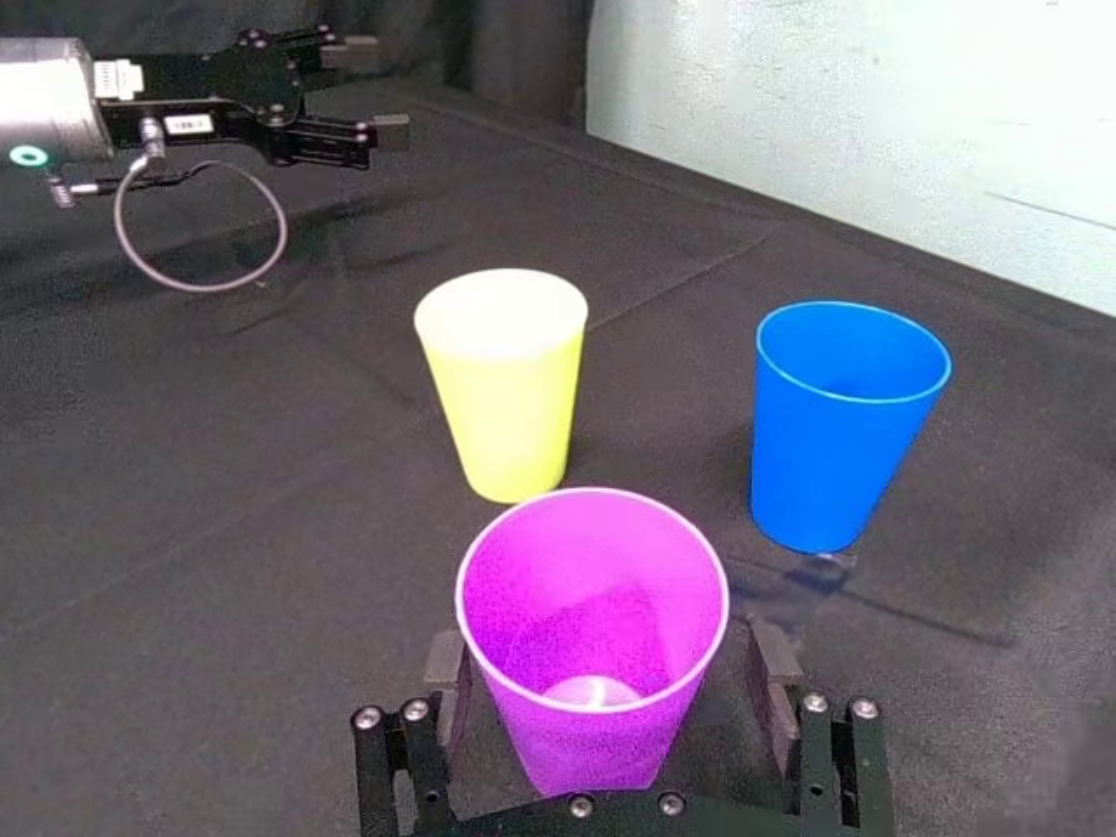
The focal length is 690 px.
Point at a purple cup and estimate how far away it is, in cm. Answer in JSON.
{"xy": [590, 602], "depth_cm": 20.9}
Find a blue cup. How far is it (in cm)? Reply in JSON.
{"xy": [850, 375], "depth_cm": 27.0}
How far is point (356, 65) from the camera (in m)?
0.414
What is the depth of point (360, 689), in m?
0.229
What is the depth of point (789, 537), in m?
0.268
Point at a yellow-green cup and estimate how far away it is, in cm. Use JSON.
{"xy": [501, 332], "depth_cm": 28.9}
